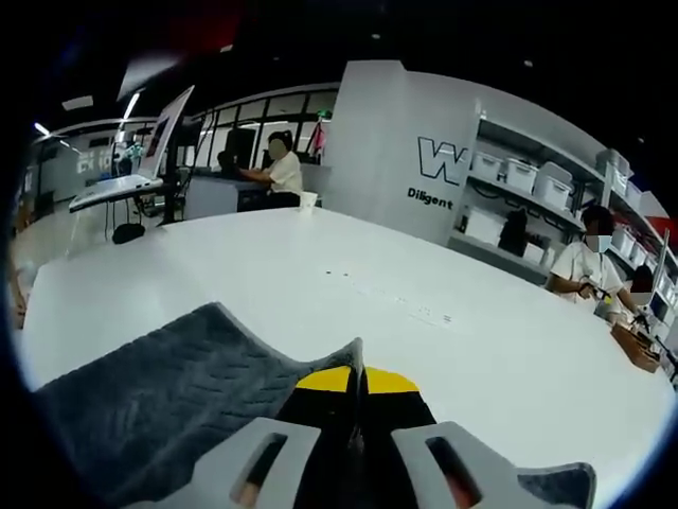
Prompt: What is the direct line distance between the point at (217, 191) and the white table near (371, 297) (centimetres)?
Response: 220.3 cm

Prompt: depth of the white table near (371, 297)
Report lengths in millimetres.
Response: 359 mm

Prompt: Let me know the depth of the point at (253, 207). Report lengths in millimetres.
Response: 1957 mm

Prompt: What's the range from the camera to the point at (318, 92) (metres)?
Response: 2.909 m

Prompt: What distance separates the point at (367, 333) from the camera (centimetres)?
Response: 27.0 cm

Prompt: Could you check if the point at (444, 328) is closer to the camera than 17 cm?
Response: no

